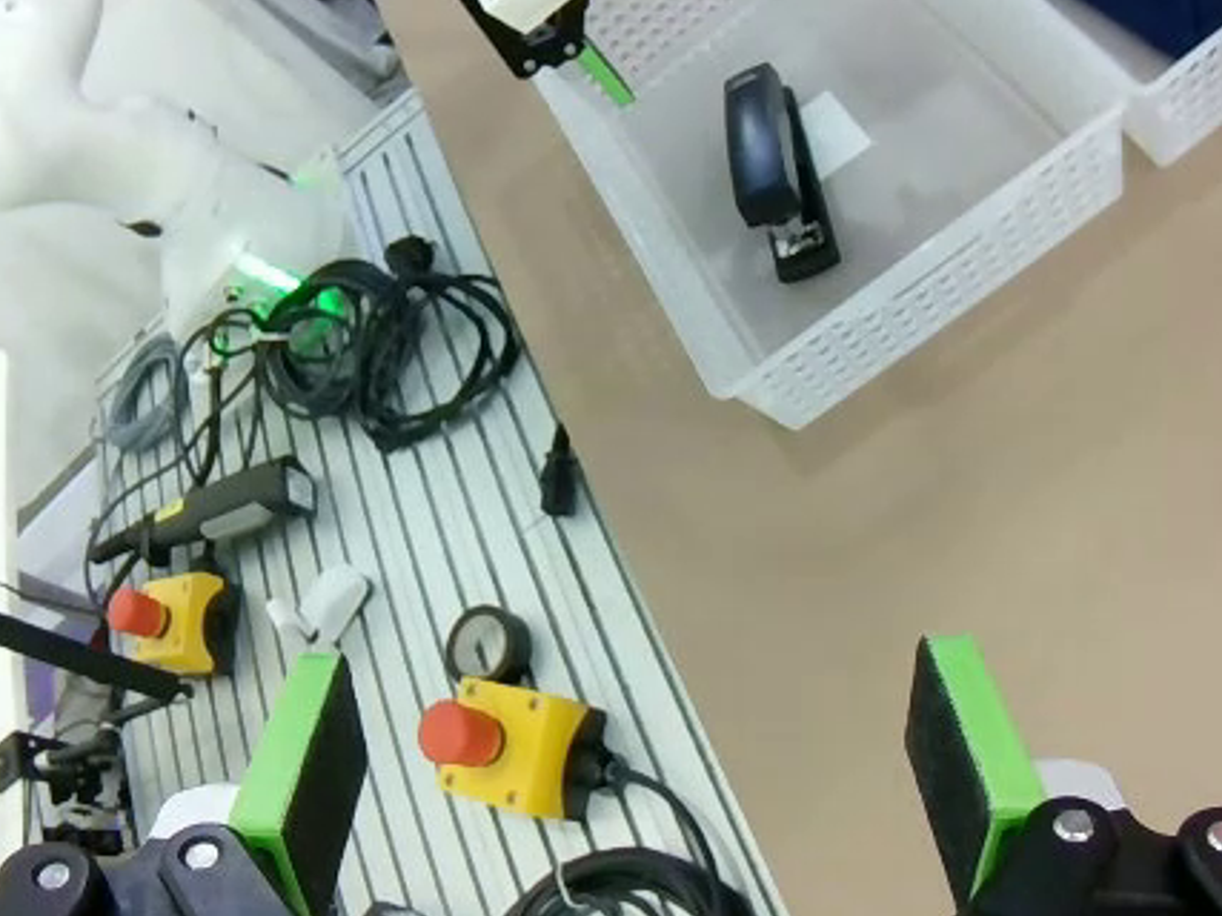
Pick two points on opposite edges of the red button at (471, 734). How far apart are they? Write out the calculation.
True span ≈ 4.8 cm
Edge pixels: (419, 734), (502, 734)
Apparent span = 502 - 419 = 83 px
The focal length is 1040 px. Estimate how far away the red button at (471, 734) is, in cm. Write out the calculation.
Distance from the camera = focal length × true span / apparent span = 1040 × 4.8 / 83 = 60.1 cm
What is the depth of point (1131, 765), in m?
0.345
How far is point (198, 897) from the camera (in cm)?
8.4
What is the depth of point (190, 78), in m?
1.922
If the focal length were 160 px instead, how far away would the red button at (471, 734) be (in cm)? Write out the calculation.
Distance from the camera = focal length × true span / apparent span = 160 × 4.8 / 83 = 9.3 cm
